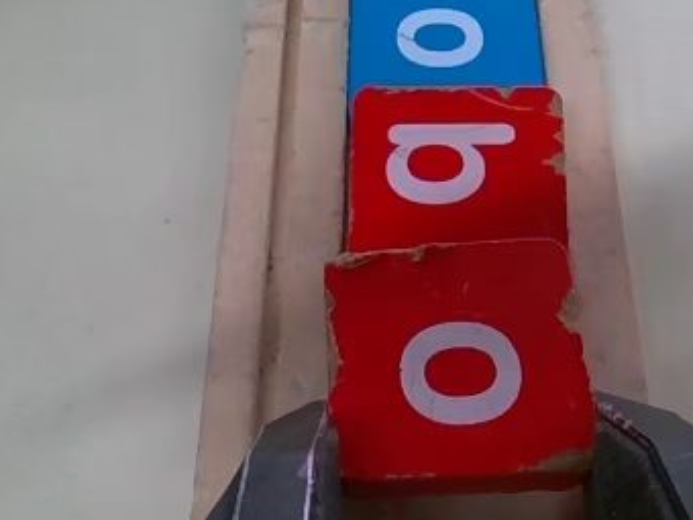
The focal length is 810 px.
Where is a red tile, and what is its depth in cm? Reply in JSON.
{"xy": [461, 392], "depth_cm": 9.3}
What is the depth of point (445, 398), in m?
0.093
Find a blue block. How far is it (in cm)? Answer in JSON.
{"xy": [420, 23], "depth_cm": 13.1}
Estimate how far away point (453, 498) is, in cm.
10.4
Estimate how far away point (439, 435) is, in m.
0.090
